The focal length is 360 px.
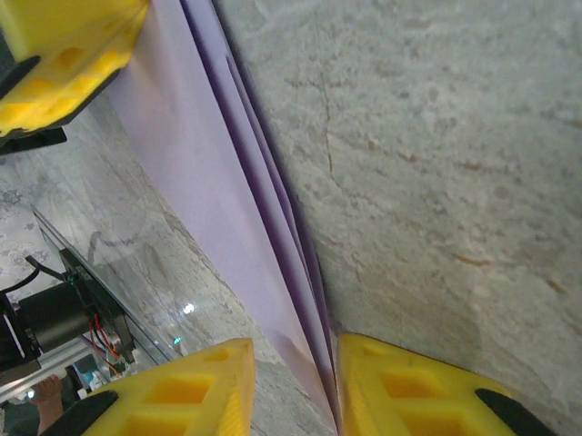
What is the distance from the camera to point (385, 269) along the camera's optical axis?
3.02 inches

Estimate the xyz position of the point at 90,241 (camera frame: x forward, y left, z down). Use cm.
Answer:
(31.6, 18.1, 2.0)

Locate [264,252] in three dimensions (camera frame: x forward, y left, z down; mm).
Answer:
(106, 8, 10)

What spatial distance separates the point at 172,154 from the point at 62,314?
12.90 inches

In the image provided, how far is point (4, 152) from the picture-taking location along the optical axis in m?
0.134

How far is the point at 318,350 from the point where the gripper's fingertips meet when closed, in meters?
0.009

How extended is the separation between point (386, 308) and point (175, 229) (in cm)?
10.8

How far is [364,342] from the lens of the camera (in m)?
0.084

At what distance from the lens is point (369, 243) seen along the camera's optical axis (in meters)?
0.077

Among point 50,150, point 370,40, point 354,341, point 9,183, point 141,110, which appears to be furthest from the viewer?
point 9,183

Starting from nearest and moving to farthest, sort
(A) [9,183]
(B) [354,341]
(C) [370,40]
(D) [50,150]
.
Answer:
(C) [370,40], (B) [354,341], (D) [50,150], (A) [9,183]

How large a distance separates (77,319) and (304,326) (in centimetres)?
36.4

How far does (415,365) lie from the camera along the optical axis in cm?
7.3

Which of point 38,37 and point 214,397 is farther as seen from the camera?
point 38,37

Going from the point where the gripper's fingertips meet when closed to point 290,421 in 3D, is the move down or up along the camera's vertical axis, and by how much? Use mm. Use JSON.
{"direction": "down", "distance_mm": 46}

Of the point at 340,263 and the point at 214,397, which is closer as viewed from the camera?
the point at 214,397

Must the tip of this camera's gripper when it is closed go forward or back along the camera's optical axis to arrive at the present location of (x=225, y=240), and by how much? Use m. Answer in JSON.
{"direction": "forward", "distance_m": 0.029}

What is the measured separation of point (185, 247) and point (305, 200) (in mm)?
86

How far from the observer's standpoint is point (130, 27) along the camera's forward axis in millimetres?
107

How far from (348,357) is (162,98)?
0.099 metres

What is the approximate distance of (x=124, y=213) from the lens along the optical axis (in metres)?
0.208

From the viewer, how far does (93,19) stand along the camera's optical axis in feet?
0.305

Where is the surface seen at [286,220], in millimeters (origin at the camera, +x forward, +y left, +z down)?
(94, 1, 0)

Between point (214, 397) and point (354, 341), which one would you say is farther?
point (354, 341)

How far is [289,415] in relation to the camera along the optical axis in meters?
0.140

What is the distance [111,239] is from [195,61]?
0.654ft

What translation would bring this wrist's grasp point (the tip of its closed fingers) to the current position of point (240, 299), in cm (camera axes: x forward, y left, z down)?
(3.7, 2.0, -0.6)
